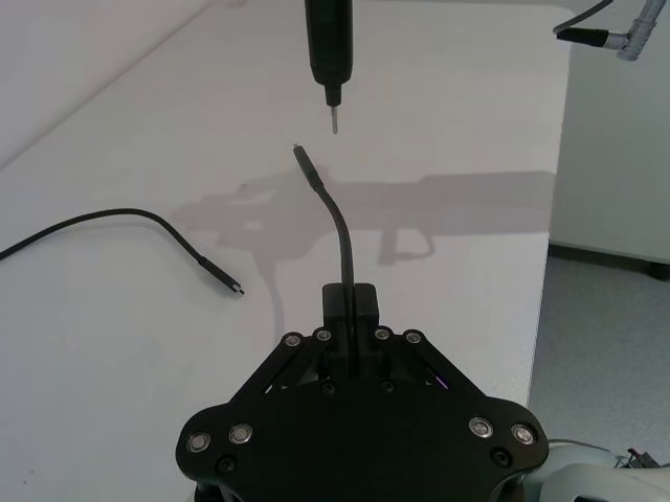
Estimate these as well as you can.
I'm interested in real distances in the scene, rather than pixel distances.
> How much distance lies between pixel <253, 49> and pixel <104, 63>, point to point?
188 millimetres
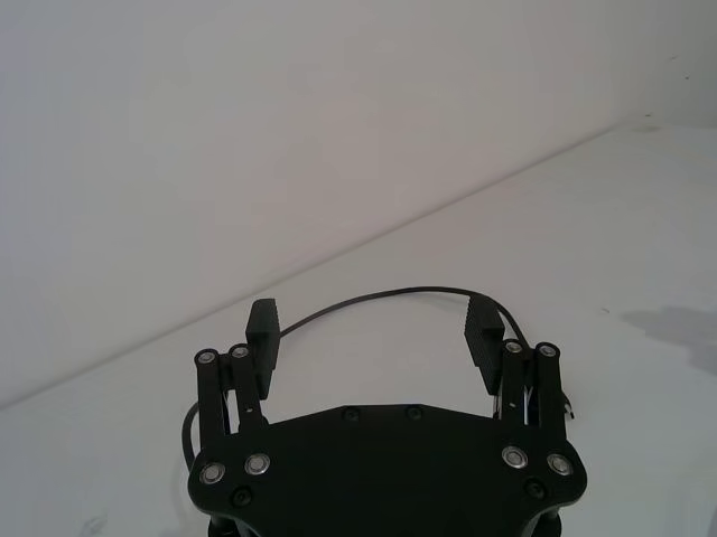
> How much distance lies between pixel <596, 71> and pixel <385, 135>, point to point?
380 millimetres
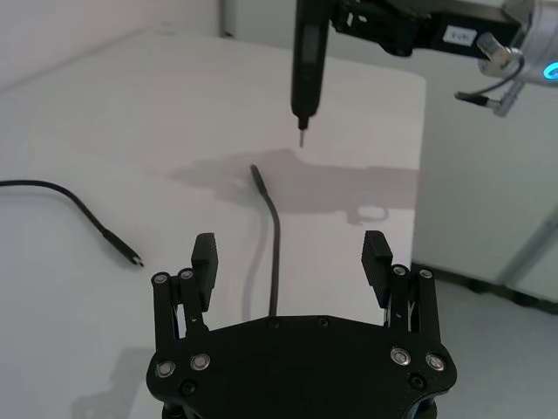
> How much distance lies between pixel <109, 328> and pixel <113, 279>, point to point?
36 millimetres
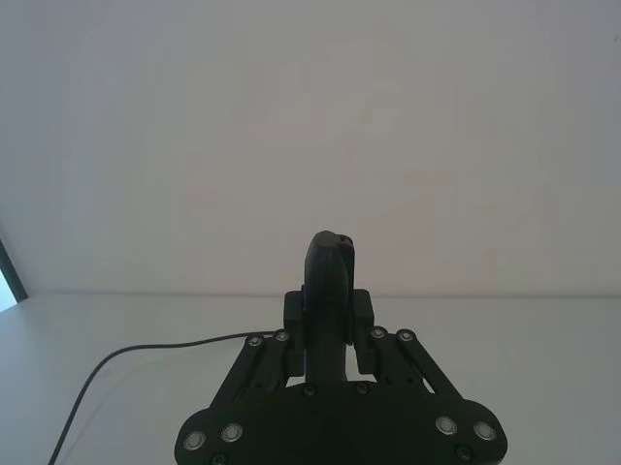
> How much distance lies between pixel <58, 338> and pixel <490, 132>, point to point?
602 millimetres
